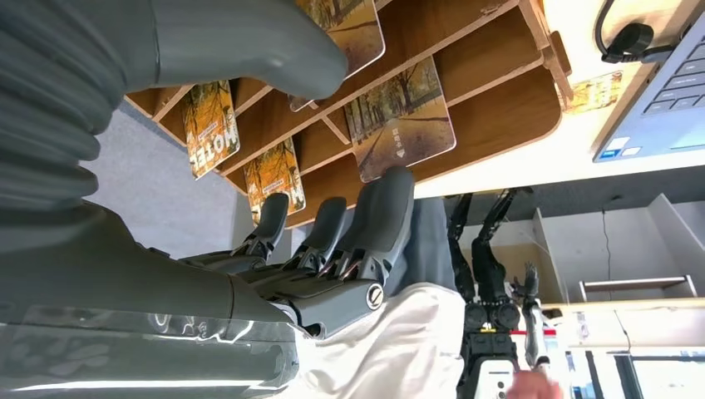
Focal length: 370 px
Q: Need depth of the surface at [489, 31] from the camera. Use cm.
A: 15.7 centimeters
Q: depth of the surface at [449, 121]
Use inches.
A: 6.2 inches
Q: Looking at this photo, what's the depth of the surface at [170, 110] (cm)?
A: 22.9 centimeters
